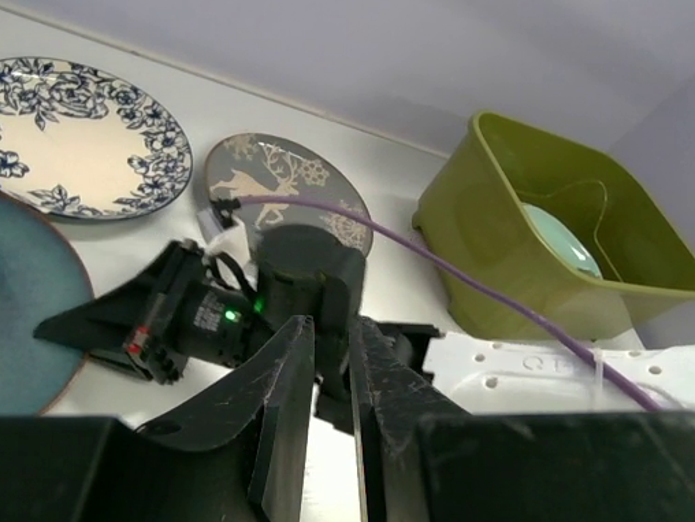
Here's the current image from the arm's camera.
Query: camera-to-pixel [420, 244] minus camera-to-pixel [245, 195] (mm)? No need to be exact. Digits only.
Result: 130
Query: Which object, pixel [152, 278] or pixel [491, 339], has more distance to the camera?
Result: pixel [491, 339]
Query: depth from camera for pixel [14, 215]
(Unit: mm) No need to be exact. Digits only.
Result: 420
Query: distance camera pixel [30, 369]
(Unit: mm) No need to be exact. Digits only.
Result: 373
